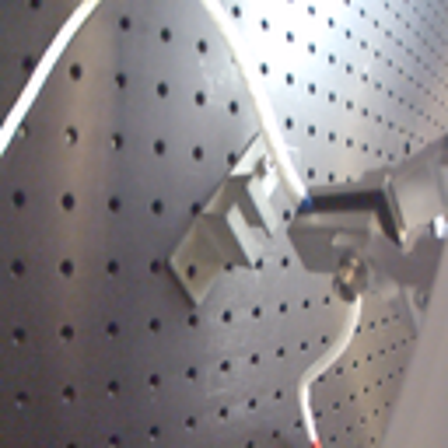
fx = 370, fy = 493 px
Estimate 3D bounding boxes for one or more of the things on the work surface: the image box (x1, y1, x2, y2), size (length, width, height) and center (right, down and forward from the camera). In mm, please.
metal bracket: [168, 136, 276, 304]; [86, 31, 29]; [9, -2, 215] mm

